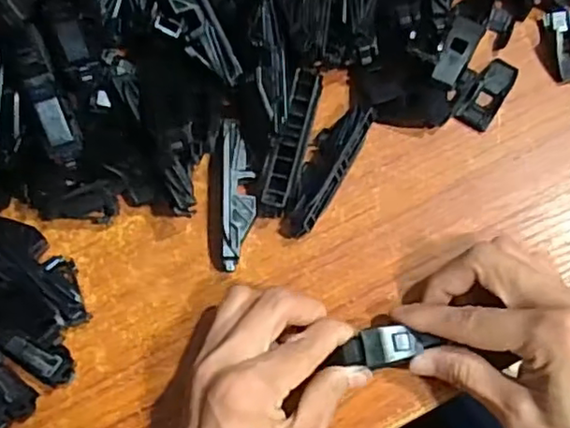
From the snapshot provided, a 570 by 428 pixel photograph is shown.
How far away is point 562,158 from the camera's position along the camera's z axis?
1.099 ft

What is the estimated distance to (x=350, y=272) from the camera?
0.328 meters

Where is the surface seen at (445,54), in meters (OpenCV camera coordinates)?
(0.083, -0.082, 0.327)

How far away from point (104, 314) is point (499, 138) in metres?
0.228

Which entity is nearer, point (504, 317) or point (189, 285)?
point (504, 317)

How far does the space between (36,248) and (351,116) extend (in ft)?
0.579

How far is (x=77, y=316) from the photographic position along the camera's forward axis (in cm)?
31.7

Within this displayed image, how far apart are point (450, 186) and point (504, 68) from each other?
7.4 centimetres

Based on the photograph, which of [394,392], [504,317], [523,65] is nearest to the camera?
[504,317]

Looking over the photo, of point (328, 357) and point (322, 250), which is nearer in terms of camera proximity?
point (328, 357)

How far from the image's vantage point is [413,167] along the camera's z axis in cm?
33.9

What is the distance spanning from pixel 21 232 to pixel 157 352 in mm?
95

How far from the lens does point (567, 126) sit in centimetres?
34.0

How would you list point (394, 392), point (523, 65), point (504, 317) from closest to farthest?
1. point (504, 317)
2. point (394, 392)
3. point (523, 65)

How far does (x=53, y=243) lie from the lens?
13.41 inches

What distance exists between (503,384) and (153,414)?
0.166m

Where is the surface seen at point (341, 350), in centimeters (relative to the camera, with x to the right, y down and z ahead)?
(2.6, 6.4, 29.7)

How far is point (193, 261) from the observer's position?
33.5 centimetres

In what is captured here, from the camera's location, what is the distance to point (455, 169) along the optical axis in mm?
339

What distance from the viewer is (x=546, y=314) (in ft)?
0.840

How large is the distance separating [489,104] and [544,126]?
0.105 ft

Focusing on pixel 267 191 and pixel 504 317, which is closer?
pixel 504 317

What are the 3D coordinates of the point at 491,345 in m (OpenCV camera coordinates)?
(0.089, 0.056, 0.271)
